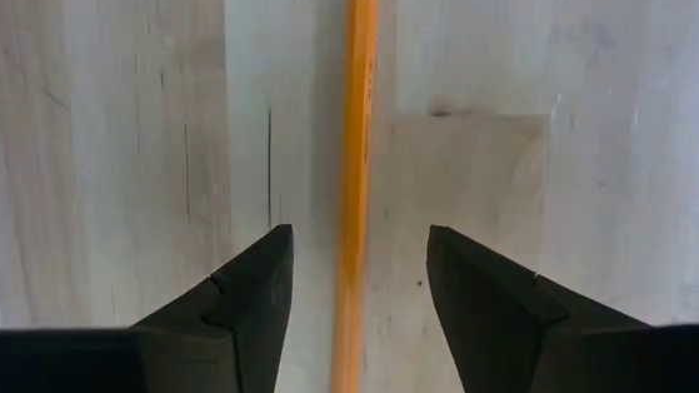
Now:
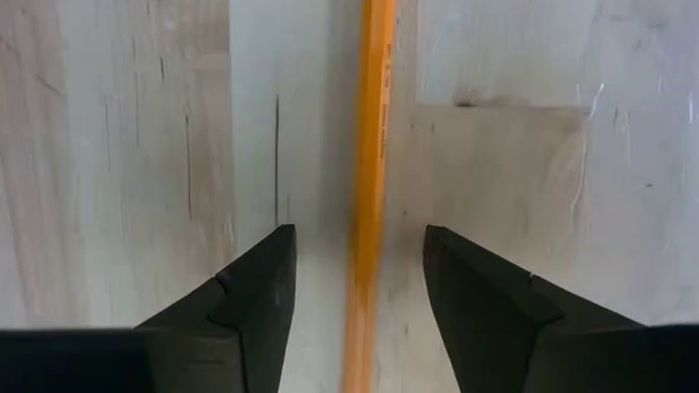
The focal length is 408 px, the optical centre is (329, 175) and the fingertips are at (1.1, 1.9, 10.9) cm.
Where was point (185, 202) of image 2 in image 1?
[184, 204]
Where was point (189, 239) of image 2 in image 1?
[187, 239]
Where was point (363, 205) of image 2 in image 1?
[350, 206]
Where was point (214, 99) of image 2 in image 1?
[210, 109]
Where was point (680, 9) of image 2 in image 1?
[623, 30]
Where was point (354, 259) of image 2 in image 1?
[343, 258]
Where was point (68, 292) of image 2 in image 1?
[70, 289]
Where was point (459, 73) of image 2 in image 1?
[433, 86]
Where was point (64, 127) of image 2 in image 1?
[68, 136]
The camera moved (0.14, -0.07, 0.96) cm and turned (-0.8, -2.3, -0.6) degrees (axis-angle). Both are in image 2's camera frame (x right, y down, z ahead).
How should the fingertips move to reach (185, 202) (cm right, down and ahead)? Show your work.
Same point in image 1: (184, 204)
Lens distortion: small
Corrected for the turn = (184, 204) rotated by (0.8, 2.3, 0.6) degrees = (202, 197)
Parallax in x = 202 - 185 = 17 px
Pixels from centre = 202 - 329 = -127 px
Depth = (focal length * move right - pixels from centre * move ahead) / parallax = (408 * 0.14 - (-127) * 0.96) / 17 = (57.12 - (-121.92)) / 17 = 179.04 / 17 = 10.5 cm
Right of the camera = (x - centre x) * depth / focal length = (185 - 329) * 10.5 / 408 = -3.7 cm
Down from the camera = (y - centre y) * depth / focal length = (202 - 175) * 10.5 / 408 = 0.7 cm
Offset = (right, down, depth) - fingertips = (-3.7, 0.7, 10.5) - (1.1, 1.9, 10.9) = (-4.8, -1.2, -0.4) cm
Between the fingers? maybe
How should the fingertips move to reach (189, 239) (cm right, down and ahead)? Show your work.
Same point in image 1: (187, 239)
Lens distortion: small
Corrected for the turn = (187, 239) rotated by (0.8, 2.3, 0.6) degrees = (205, 231)
Parallax in x = 205 - 189 = 16 px
Pixels from centre = 205 - 329 = -124 px
Depth = (focal length * move right - pixels from centre * move ahead) / parallax = (408 * 0.14 - (-124) * 0.96) / 16 = (57.12 - (-119.04)) / 16 = 176.16 / 16 = 11.0 cm
Right of the camera = (x - centre x) * depth / focal length = (189 - 329) * 11.0 / 408 = -3.8 cm
Down from the camera = (y - centre y) * depth / focal length = (239 - 175) * 11.0 / 408 = 1.7 cm
Offset = (right, down, depth) - fingertips = (-3.8, 1.7, 11.0) - (1.1, 1.9, 10.9) = (-4.9, -0.2, 0.1) cm
Between the fingers? maybe
